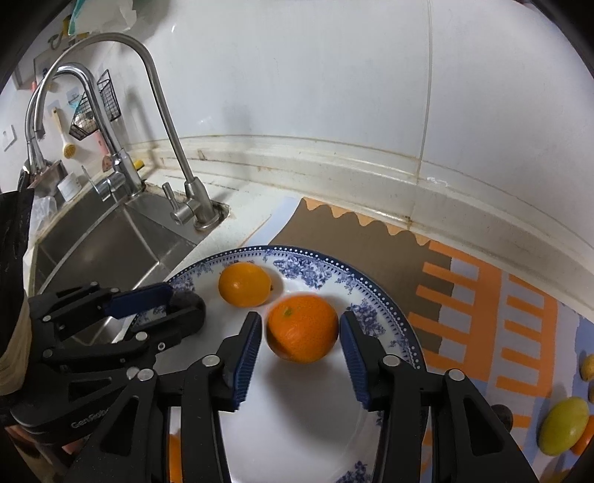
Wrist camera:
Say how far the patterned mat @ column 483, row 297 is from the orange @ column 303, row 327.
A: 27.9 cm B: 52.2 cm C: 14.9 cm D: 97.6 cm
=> C
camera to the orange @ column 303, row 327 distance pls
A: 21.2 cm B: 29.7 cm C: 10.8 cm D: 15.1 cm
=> C
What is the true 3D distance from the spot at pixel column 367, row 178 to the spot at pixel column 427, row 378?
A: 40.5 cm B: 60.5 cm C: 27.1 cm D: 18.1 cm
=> D
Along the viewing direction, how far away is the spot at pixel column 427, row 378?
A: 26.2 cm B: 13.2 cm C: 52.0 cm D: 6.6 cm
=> D
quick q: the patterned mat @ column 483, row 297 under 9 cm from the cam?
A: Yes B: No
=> B
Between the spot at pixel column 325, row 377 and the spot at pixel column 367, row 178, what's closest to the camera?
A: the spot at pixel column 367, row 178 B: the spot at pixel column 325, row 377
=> B
